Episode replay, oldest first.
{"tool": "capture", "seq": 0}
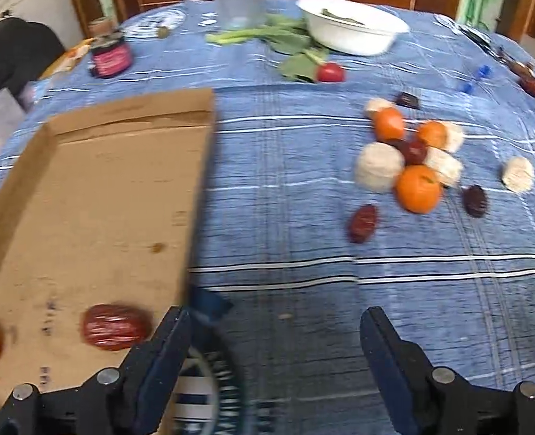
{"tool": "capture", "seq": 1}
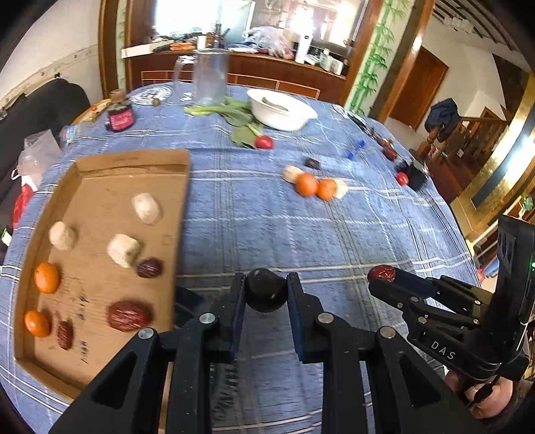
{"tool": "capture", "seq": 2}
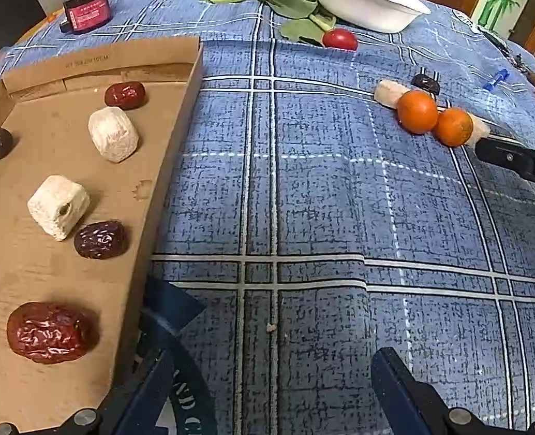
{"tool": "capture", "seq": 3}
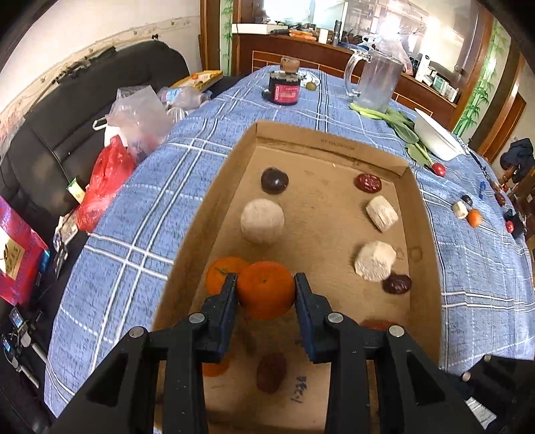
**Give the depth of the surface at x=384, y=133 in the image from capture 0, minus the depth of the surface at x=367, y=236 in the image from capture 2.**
8.6 cm

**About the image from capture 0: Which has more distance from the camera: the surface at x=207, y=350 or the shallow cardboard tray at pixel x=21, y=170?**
The shallow cardboard tray at pixel x=21, y=170

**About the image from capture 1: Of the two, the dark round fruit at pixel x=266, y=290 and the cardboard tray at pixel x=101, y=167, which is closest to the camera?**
The dark round fruit

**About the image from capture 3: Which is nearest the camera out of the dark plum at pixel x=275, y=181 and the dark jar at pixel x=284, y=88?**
The dark plum

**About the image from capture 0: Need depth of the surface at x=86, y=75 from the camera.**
~39.4 cm

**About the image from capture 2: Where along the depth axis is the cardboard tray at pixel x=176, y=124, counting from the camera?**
~15.8 cm

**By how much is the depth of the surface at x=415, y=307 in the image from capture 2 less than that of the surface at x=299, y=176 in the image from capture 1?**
12.9 cm

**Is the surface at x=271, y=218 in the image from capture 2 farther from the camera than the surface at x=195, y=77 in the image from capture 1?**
No

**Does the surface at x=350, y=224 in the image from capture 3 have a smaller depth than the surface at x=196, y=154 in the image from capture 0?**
Yes

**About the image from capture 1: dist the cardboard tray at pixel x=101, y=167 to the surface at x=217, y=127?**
~22.1 cm

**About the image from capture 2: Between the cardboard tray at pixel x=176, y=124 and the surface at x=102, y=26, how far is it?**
~30.2 cm

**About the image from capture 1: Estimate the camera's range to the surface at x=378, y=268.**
~17.2 cm

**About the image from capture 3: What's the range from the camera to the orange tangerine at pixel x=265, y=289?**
~10.1 cm

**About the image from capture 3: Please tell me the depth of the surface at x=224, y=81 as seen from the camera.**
~90.0 cm

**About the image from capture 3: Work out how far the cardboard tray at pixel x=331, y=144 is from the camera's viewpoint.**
~22.3 cm

